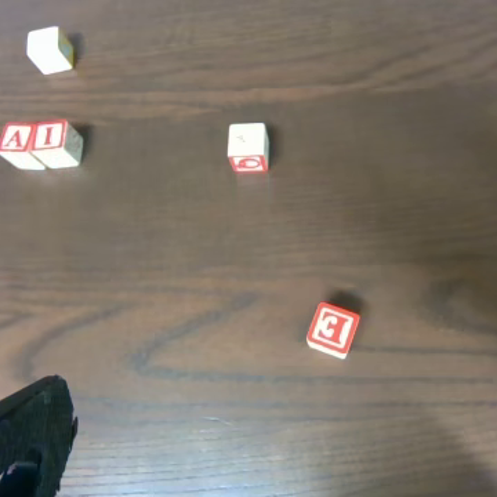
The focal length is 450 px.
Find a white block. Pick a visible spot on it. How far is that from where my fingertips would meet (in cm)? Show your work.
Where the fingertips would meet: pixel (282, 411), depth ≈ 9.5 cm
White block: pixel (49, 47), depth ≈ 42.8 cm
Ahead = object depth - fingertip depth = 42.8 - 9.5 = 33.3 cm
Right of the fingertips ≈ -22.5 cm
Down from the fingertips ≈ -22.7 cm
Distance = sqrt(ahead^2 + right^2 + down^2) = sqrt(33.3^2 + (-22.5)^2 + (-22.7)^2) = 46.2 cm
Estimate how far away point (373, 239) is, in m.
0.363
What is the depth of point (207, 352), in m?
0.346
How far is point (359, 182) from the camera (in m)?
0.381
